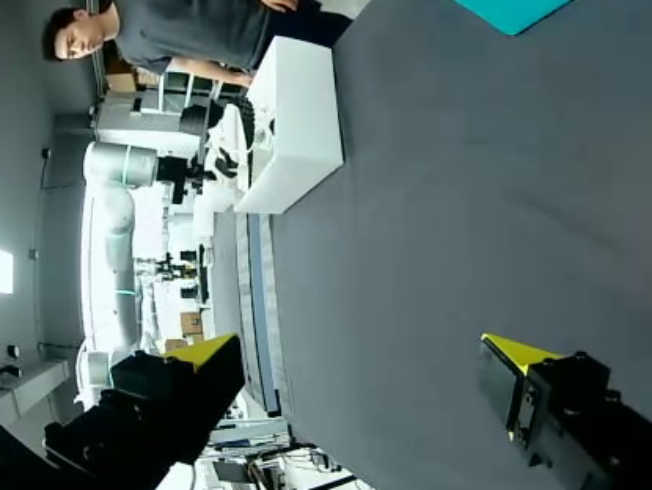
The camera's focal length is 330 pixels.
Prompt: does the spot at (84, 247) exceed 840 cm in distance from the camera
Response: No

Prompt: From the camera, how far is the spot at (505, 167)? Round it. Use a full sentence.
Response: The spot at (505, 167) sits 31 cm from the camera.

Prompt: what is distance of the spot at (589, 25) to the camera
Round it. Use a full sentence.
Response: The z-distance from the camera to the spot at (589, 25) is 19 cm.

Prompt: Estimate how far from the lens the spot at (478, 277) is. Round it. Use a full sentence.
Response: Measured from the camera, the spot at (478, 277) is 35 cm away.

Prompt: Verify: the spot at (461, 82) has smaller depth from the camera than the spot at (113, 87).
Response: Yes

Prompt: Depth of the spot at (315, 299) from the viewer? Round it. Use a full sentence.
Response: The camera depth at the spot at (315, 299) is 76 cm.

